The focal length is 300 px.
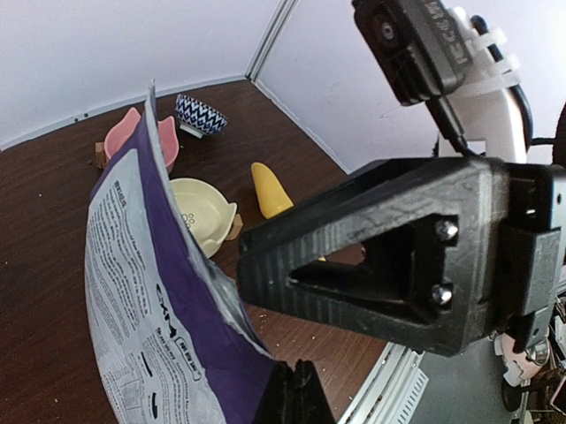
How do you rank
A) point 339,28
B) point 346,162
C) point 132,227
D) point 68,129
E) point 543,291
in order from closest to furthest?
point 543,291
point 132,227
point 68,129
point 339,28
point 346,162

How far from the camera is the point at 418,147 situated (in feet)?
2.128

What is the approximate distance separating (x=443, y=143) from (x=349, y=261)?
0.436 metres

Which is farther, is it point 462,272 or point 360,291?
point 360,291

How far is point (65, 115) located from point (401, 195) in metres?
0.638

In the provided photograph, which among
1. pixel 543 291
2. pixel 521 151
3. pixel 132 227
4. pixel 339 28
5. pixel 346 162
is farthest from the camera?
pixel 346 162

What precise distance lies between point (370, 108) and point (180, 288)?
681 mm

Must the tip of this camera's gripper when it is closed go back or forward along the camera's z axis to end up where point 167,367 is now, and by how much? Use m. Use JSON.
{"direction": "forward", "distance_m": 0.036}

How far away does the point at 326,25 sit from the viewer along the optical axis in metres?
0.630

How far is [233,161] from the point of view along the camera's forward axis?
58.0cm

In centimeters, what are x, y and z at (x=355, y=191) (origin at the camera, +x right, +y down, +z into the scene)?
(2.6, -1.2, 11.5)

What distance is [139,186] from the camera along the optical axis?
133 mm

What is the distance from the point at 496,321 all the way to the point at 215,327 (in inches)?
4.22

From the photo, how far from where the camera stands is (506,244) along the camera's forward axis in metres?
0.075

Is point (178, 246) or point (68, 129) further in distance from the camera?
point (68, 129)

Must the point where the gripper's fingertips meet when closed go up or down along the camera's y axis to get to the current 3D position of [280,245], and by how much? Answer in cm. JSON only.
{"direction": "up", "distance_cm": 4.6}

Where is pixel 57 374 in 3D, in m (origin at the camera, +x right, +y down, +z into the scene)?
(-0.285, 0.188, 0.254)

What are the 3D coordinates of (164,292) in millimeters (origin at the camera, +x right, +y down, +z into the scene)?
(-58, 33, 126)

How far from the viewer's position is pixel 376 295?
10.3 centimetres

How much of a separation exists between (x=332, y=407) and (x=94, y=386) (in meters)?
0.338

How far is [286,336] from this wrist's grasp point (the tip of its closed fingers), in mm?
359

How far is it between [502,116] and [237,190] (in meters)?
0.487

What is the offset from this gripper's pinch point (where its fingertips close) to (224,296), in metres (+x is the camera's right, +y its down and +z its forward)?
(-0.026, -0.025, 0.014)

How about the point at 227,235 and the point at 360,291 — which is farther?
the point at 227,235

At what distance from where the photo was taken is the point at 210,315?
0.113 m

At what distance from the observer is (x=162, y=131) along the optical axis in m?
0.471

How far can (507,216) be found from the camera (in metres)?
0.077
